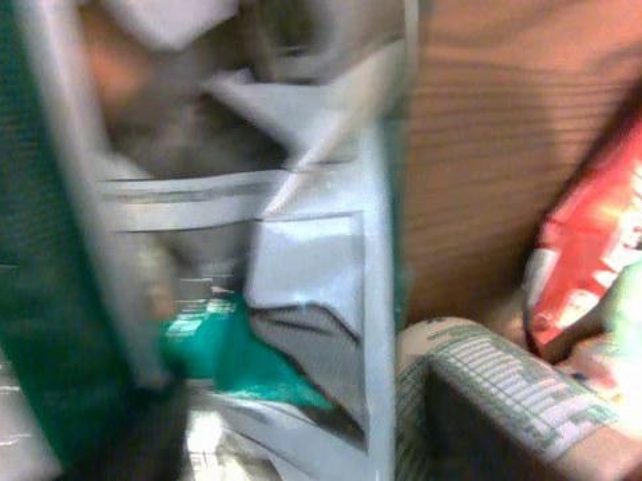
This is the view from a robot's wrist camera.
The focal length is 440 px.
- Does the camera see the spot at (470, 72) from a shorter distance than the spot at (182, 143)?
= no
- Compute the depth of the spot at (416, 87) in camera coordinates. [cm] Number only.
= 11
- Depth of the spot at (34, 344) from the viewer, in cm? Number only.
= 8
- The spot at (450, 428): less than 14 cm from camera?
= yes
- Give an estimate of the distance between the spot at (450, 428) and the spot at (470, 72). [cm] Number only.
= 9
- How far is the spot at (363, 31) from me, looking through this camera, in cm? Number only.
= 9
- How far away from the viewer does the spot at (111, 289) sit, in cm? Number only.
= 8
